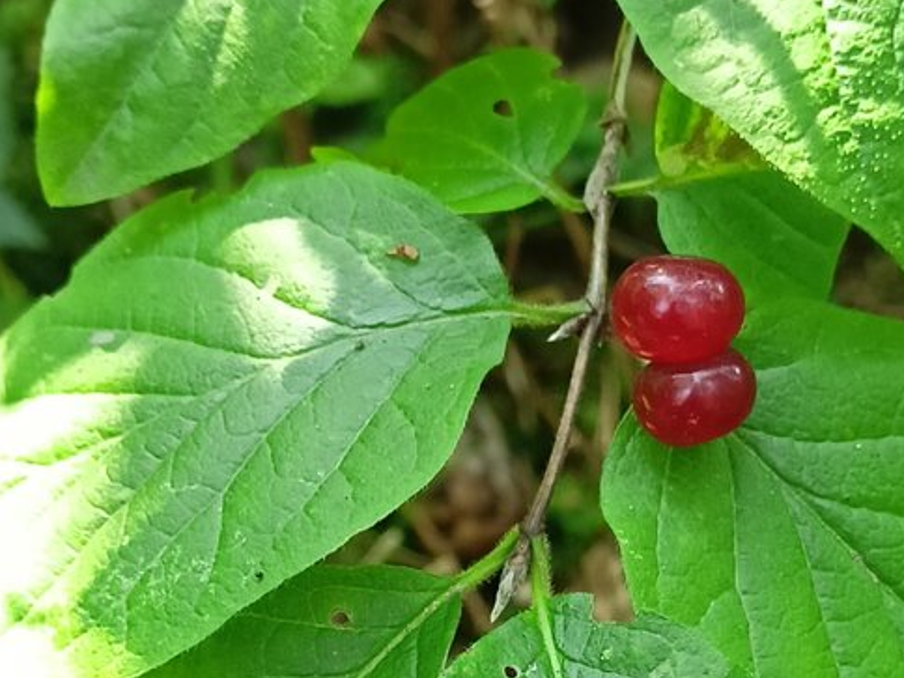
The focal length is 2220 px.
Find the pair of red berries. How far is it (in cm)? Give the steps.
Pixel: (686, 348)
Edge pixels: (665, 256), (705, 439)
Apparent size = √((705 - 665)² + (439 - 256)²) = 187 px
Physical size ≈ 1.2 cm
Depth = focal length × physical size / apparent size = 2220 × 1.2 / 187 = 14.2 cm
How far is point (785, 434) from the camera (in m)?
0.14
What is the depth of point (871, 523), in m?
0.14
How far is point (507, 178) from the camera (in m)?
0.16
